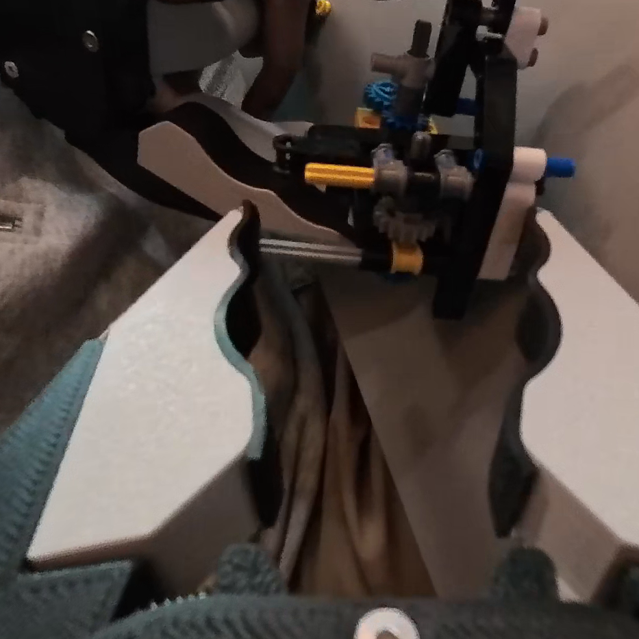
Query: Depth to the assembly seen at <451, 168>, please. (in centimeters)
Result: Approximately 12.8 cm
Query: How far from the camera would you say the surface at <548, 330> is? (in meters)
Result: Approximately 0.093 m
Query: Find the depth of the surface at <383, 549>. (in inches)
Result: Approximately 9.2 in
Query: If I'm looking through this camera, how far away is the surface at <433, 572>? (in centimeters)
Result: Approximately 16.6 cm
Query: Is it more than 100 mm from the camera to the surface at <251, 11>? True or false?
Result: True
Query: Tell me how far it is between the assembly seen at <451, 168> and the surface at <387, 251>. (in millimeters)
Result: Approximately 28 mm
